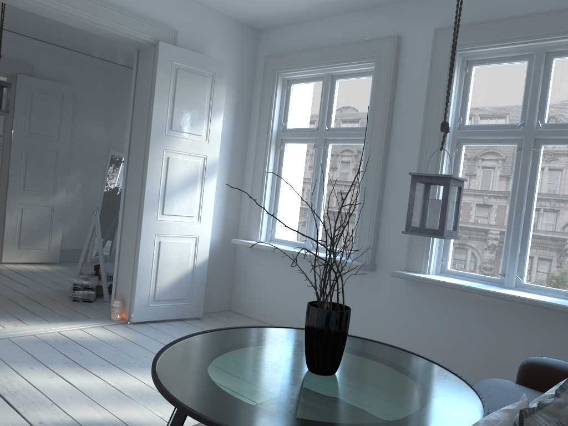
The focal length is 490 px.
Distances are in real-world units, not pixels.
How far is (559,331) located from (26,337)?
11.7 ft

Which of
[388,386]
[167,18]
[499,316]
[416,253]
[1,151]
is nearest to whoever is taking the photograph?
[388,386]

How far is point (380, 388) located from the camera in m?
1.88

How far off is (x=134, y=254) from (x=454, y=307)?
8.42 ft

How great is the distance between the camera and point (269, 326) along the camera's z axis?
2.59 metres

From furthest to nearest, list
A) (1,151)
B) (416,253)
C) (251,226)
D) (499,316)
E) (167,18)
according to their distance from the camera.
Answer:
(1,151) → (251,226) → (167,18) → (416,253) → (499,316)

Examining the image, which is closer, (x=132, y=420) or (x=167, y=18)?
(x=132, y=420)

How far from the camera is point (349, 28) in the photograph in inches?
164

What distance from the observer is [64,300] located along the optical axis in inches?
184

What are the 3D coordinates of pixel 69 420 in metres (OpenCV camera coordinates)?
(-1.04, 0.96, 2.38)

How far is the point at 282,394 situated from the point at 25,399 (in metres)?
1.61

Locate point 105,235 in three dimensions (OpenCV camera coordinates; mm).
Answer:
(-1838, 138, 5053)

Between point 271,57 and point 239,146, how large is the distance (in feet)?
2.93

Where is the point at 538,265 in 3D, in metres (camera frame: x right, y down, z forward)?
(1.65, 0.28, 3.19)

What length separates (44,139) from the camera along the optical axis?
6259mm

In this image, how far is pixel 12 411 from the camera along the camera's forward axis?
2409mm

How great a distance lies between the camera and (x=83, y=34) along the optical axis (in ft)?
18.6

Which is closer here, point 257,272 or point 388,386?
point 388,386

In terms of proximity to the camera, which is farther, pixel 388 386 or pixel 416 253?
pixel 416 253

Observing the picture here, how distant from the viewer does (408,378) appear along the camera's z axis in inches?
79.7

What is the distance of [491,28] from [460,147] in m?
0.81

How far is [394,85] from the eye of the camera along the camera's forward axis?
3.82 metres

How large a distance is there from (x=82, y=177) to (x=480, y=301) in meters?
5.51
